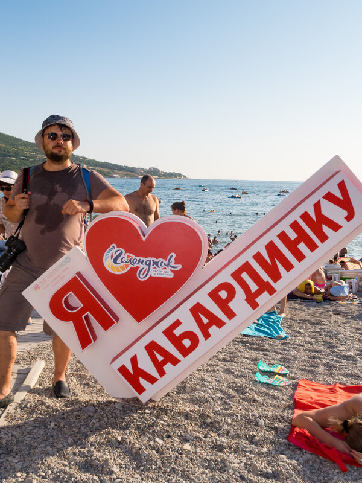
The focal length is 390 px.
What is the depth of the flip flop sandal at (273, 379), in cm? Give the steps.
Endpoints: (254, 376), (290, 383)
Real span: about 35.2 cm
Apparent span = sqrt((290 - 254)^2 + (383 - 376)^2) = 37 px
Distance = focal length * real span / apparent span = 390 * 35.2 / 37 = 371.0 cm
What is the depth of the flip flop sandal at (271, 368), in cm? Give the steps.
Endpoints: (257, 365), (288, 372)
Real span: about 33.7 cm
Apparent span = sqrt((288 - 257)^2 + (372 - 365)^2) = 32 px
Distance = focal length * real span / apparent span = 390 * 33.7 / 32 = 410.7 cm
